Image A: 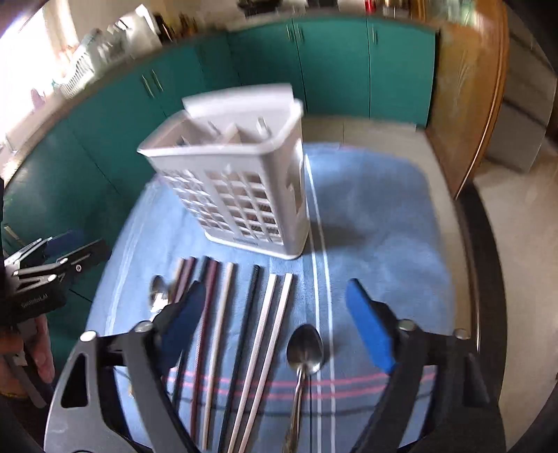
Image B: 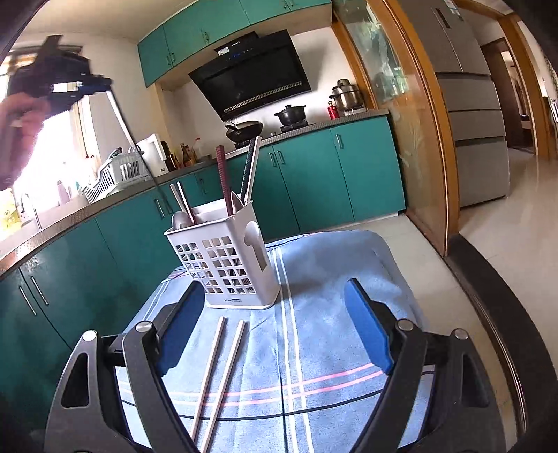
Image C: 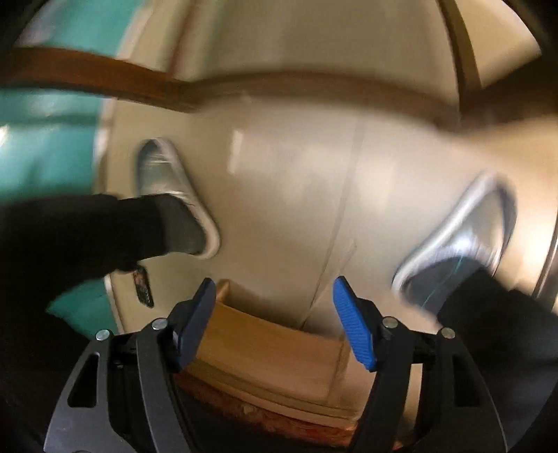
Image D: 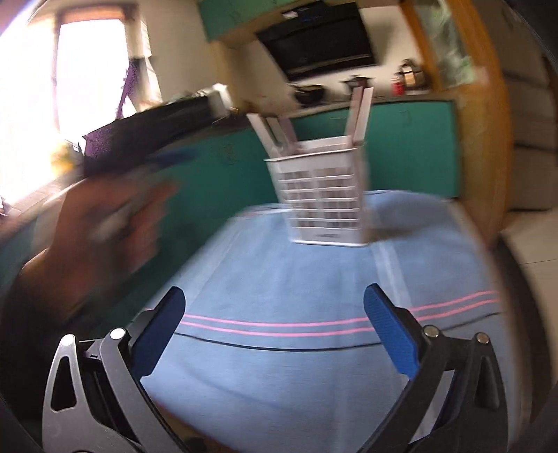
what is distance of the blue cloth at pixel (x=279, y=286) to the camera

297 mm

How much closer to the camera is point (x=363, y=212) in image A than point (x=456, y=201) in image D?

900 mm

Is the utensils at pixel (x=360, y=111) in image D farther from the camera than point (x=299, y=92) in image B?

no

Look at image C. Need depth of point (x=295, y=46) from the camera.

219 mm

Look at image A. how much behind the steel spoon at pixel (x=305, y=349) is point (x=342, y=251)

61 mm

